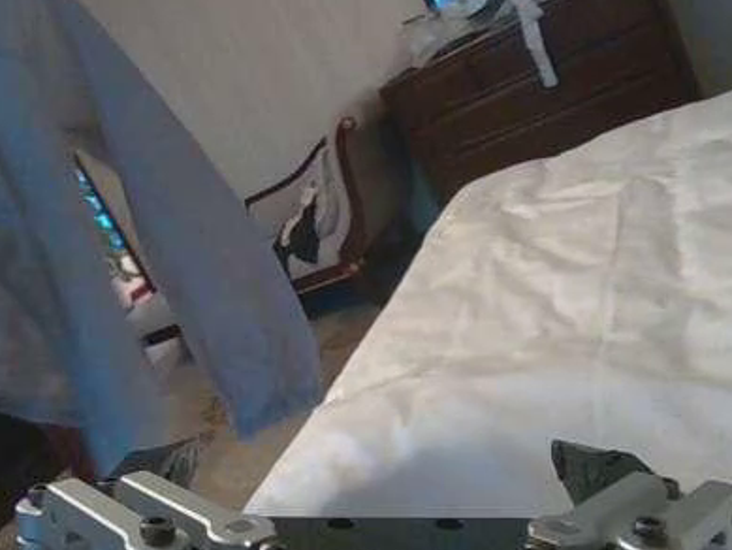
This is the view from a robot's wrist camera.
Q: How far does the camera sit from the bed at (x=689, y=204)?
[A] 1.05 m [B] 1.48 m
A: [A]
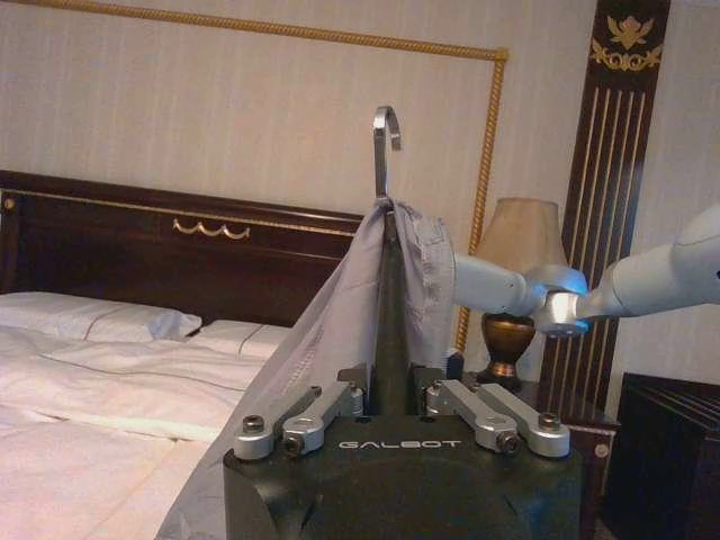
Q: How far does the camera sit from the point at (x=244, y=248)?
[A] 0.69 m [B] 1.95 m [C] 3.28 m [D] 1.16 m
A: [B]
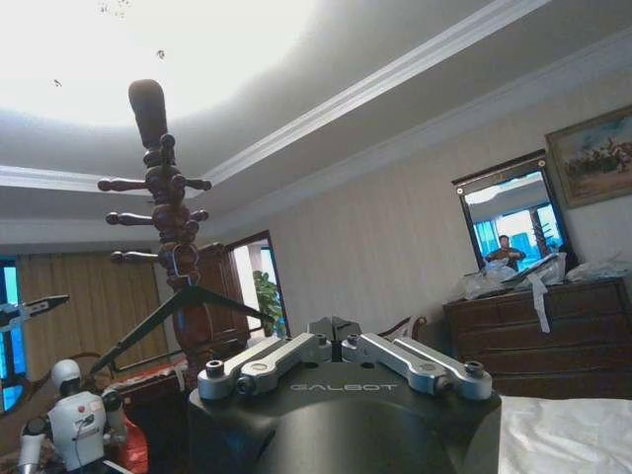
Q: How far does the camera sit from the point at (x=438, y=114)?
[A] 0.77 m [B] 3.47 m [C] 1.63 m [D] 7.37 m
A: [B]
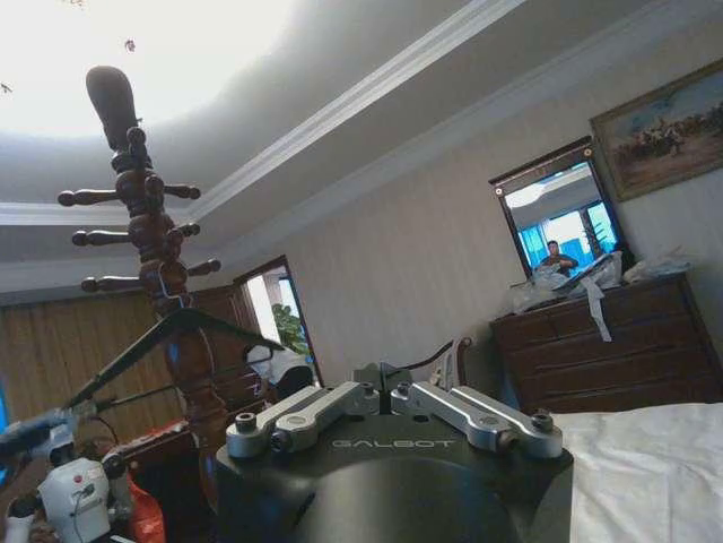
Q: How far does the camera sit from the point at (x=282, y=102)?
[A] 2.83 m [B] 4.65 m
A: [A]
